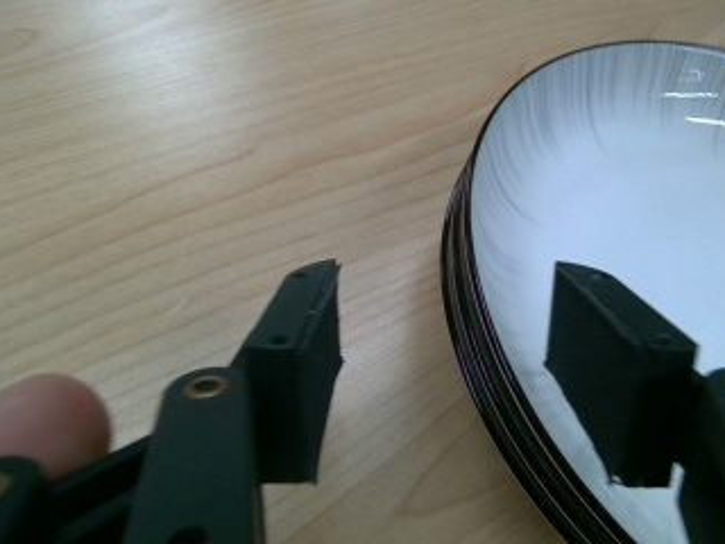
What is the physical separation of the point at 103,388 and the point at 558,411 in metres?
0.118

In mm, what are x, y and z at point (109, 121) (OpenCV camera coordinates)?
(-91, -55, 185)

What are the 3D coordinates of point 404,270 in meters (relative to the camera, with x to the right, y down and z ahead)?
(0.014, 0.000, 0.163)

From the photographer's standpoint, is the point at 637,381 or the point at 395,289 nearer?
the point at 637,381

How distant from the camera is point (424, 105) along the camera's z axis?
0.679 ft

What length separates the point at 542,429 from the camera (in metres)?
0.088

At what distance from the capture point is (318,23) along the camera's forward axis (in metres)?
0.228

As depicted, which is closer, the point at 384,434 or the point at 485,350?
the point at 485,350

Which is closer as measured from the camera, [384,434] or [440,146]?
[384,434]

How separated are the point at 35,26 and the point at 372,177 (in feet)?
0.496

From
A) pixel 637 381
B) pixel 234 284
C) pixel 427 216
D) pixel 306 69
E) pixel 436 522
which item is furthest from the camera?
pixel 306 69

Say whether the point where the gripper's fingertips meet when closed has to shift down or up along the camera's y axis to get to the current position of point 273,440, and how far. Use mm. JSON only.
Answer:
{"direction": "down", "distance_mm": 19}

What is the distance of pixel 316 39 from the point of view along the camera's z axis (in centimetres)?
22.2

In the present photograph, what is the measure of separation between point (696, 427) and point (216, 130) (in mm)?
176

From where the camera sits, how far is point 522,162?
0.486ft

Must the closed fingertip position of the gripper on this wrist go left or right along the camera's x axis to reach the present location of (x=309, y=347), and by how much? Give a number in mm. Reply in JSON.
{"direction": "left", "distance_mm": 27}

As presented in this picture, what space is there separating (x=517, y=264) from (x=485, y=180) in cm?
3.0

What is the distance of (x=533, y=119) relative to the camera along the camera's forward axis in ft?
0.487

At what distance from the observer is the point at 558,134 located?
158mm

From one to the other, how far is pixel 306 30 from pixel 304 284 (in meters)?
0.171

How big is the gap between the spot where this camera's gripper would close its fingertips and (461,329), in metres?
0.007

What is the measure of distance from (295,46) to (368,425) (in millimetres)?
166

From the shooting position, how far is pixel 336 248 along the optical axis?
16.6 centimetres

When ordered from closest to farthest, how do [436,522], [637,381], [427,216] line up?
1. [637,381]
2. [436,522]
3. [427,216]

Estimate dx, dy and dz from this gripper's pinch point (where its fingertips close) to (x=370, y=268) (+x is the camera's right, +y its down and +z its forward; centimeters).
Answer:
(-1.6, -0.9, 5.0)

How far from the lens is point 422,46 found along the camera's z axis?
0.228 metres

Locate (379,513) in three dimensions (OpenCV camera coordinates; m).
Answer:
(0.005, 0.061, 0.124)
